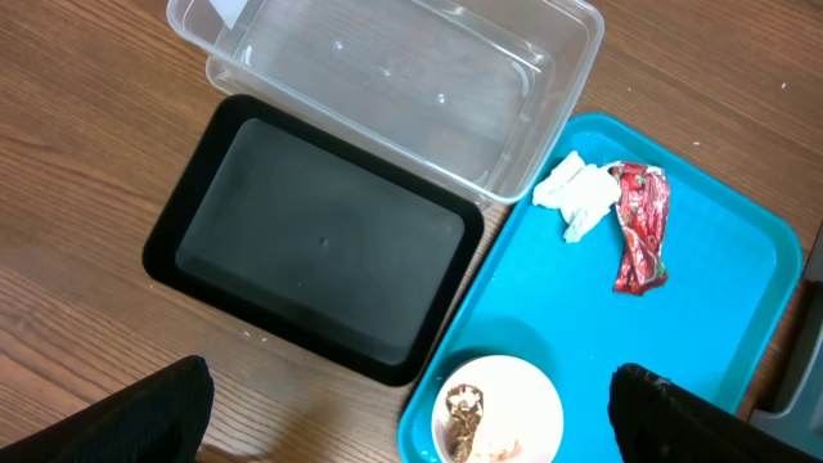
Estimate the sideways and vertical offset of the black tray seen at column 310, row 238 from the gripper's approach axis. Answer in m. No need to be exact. 0.10 to the left; 0.11 down
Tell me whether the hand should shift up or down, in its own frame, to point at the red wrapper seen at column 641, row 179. down
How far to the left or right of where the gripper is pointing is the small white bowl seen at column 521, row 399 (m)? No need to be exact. 0.10 to the right
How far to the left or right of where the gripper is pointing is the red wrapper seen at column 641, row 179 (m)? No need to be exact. 0.23 to the right
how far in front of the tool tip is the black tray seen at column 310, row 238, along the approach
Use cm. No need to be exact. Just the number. 30
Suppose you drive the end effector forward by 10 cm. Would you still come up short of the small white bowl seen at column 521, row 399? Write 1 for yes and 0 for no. 1
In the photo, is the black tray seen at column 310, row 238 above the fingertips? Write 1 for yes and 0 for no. 1
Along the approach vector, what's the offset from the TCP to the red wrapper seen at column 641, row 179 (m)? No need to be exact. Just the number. 0.33
